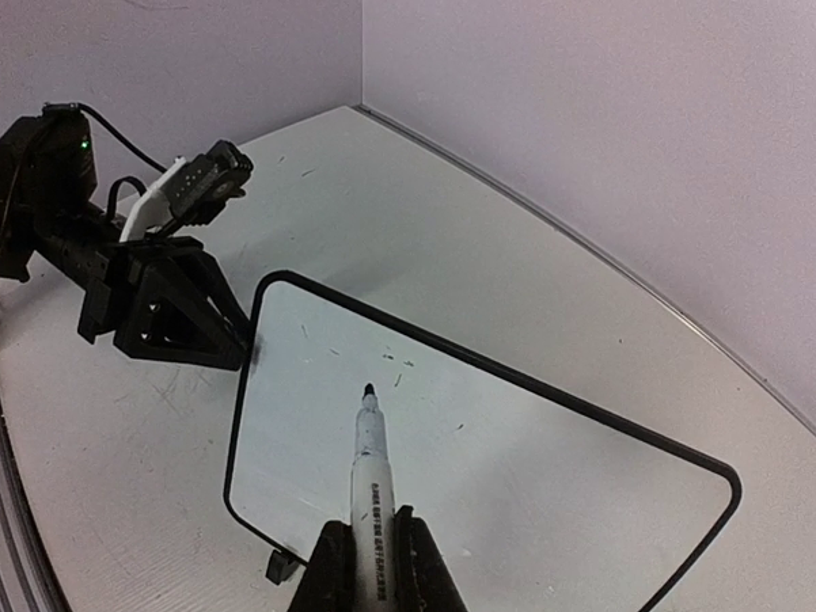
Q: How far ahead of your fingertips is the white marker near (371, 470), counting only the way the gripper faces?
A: 1.6 cm.
